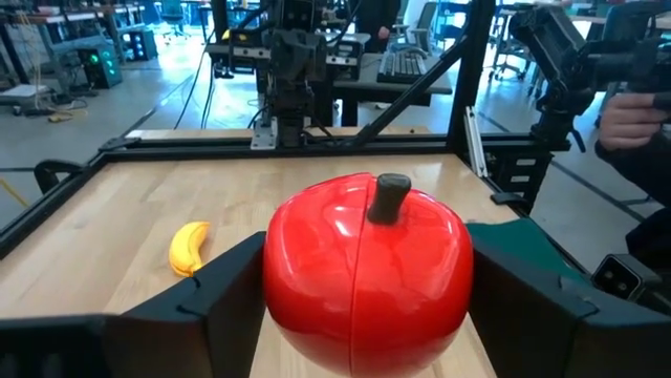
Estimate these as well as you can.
[request] After rotating the picture half a turn, is the banana on the right or left of the red fruit at 369,251?
[reply] Right.
[request] A tight bounding box around the banana must grow to also include the red fruit at 369,251. Which side edge has to be pushed outward, the left or right one?
[reply] Right.
